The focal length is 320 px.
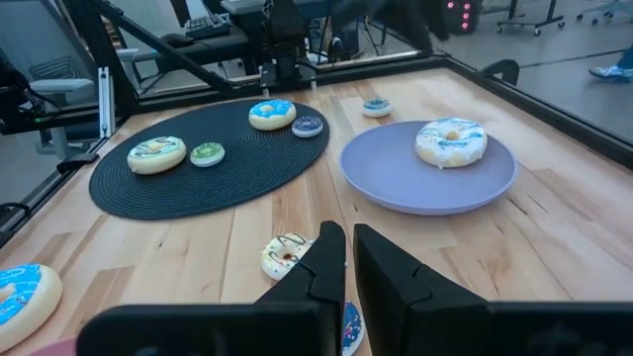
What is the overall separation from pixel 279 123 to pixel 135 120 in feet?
1.175

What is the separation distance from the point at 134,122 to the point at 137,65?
0.248 m

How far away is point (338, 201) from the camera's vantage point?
14.41 inches

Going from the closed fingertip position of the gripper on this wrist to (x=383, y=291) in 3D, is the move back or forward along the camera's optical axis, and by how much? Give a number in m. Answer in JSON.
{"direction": "back", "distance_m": 0.037}

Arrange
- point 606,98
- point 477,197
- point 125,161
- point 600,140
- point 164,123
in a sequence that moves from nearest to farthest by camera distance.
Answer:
1. point 477,197
2. point 600,140
3. point 125,161
4. point 164,123
5. point 606,98

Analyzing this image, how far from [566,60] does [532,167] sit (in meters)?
3.306

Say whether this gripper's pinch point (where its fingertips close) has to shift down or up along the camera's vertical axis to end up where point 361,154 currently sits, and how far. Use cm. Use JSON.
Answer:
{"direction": "up", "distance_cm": 5.3}

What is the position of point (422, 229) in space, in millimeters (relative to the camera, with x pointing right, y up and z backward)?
(103, -47, -313)

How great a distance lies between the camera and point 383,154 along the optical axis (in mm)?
428

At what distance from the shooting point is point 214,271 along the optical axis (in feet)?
0.981

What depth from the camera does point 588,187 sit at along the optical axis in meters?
0.338

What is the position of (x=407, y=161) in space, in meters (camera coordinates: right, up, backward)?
(0.115, 0.025, -0.409)

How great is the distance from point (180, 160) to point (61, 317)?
25.4cm

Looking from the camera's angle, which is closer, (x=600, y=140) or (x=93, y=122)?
(x=600, y=140)

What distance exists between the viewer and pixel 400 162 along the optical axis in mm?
409

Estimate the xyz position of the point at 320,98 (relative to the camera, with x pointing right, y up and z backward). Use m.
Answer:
(0.007, 0.169, -0.655)

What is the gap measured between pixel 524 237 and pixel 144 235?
38.4cm

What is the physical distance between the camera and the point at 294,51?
0.692 m

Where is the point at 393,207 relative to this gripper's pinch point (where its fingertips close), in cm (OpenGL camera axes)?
(6.4, -0.7, -20.8)

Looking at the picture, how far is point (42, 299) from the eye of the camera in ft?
0.886

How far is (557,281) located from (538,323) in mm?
276

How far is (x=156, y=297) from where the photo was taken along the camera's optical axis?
0.281m

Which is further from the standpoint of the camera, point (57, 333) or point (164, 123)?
point (164, 123)

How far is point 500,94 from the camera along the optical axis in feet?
1.851

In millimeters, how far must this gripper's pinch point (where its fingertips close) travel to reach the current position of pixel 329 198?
264

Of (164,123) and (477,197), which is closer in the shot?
(477,197)

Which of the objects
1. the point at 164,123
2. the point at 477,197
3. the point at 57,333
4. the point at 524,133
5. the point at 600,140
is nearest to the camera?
the point at 57,333
